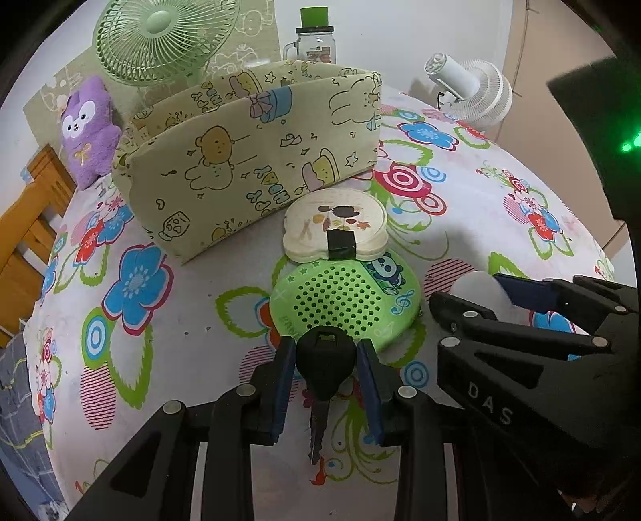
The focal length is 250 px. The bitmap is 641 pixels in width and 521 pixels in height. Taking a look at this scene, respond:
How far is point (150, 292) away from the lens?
159 millimetres

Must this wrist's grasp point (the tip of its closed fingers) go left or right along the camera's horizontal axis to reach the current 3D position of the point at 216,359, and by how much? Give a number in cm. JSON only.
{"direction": "left", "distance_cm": 6.5}

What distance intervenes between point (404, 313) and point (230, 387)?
110 millimetres

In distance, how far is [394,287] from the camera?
147 millimetres

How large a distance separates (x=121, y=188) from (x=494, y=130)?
55.81 inches

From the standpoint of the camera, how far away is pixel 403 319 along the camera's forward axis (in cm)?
13.7

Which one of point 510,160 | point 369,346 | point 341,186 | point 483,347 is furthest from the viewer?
point 510,160

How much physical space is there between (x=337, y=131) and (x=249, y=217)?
0.092m

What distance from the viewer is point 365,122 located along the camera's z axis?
0.164 meters

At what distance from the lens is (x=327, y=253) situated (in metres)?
0.153

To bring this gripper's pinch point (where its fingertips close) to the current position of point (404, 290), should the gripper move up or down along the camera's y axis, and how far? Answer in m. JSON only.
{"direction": "up", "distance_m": 0.028}

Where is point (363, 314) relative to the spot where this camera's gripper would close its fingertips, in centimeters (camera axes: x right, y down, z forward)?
(2.3, -1.5, 0.8)

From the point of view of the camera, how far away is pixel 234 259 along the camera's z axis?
0.560 ft

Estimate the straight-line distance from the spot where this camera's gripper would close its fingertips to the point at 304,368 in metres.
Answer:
0.018

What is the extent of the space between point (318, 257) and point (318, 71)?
0.191 m

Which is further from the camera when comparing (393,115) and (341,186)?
(393,115)

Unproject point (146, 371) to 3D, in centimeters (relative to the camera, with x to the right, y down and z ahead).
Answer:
(-12.2, 6.3, 12.9)

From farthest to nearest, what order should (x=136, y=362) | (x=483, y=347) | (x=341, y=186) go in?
(x=341, y=186), (x=136, y=362), (x=483, y=347)

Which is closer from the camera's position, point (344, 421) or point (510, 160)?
point (344, 421)

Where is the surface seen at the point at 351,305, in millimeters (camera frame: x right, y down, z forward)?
(16, 14, 142)

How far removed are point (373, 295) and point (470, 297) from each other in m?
0.062

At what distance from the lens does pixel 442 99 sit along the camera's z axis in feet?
1.704

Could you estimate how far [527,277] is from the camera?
0.154 metres

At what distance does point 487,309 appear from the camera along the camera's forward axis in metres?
0.096

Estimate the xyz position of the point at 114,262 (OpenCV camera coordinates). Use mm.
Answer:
(-209, -18, 179)

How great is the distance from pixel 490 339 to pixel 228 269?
0.163 metres
